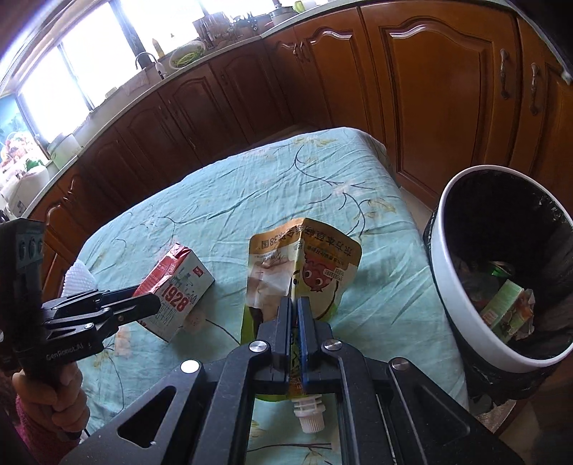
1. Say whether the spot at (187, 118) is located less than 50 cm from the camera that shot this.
No.
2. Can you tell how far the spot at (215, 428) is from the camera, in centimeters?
3.9
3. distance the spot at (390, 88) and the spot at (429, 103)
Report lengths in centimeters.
14.4
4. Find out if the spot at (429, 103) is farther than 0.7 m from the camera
No.
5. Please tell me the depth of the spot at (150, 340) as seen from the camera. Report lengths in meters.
0.187
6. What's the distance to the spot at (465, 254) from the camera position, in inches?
8.4
